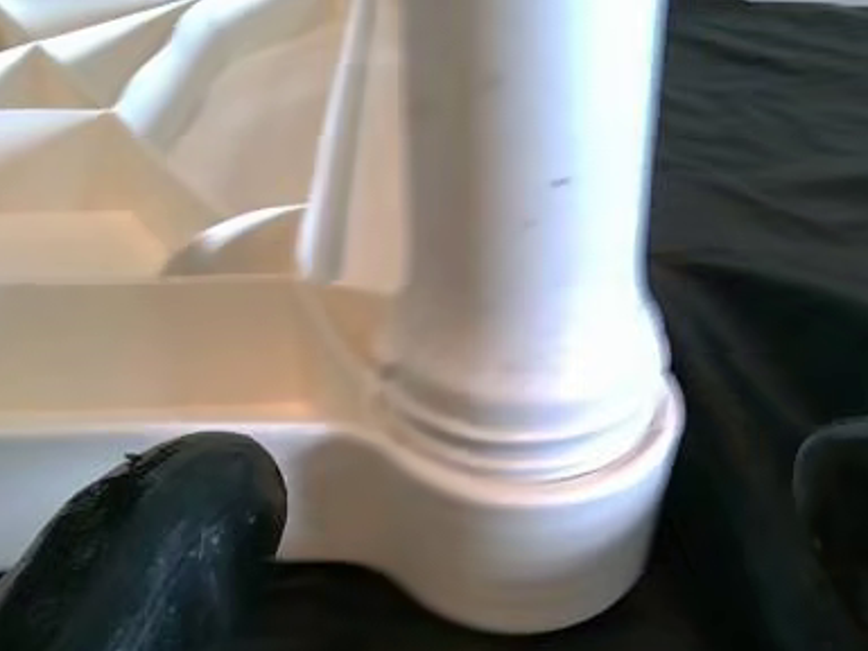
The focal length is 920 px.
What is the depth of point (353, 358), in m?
0.153
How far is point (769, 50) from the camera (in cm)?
50.6
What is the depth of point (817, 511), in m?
0.096
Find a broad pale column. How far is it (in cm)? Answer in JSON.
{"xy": [523, 353], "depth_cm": 13.2}
